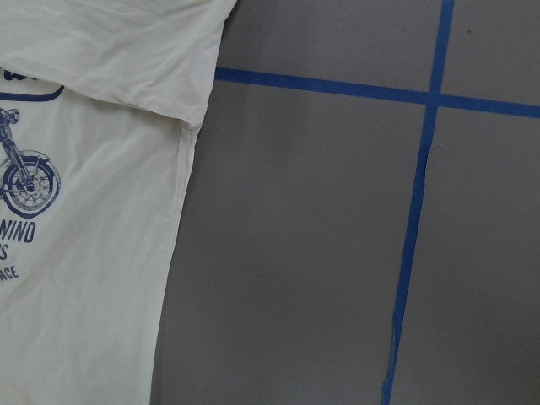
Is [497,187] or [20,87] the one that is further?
[497,187]

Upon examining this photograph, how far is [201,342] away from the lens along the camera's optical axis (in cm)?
34.3

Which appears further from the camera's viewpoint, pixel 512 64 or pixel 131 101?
pixel 512 64

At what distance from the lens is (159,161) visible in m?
0.32

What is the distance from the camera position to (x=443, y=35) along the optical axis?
1.047 ft

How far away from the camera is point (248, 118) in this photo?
1.057 feet

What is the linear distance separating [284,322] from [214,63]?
22.4 centimetres

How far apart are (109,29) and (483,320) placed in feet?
1.31

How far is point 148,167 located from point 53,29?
125 mm

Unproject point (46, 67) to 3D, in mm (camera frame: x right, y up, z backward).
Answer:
(-172, 102, -298)

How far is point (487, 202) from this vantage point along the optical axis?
33.6cm

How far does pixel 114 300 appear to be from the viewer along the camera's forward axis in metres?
0.33

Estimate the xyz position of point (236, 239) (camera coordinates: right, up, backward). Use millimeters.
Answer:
(-29, -32, -333)

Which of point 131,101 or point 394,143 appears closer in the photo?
point 131,101

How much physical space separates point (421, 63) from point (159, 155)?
0.748 feet

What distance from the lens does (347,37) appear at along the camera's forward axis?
317 mm

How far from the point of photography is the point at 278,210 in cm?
33.2

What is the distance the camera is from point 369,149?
0.33 m

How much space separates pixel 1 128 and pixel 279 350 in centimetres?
29.7

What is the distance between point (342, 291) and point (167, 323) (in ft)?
0.51

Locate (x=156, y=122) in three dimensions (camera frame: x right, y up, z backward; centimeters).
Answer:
(-9.2, 6.3, -31.4)
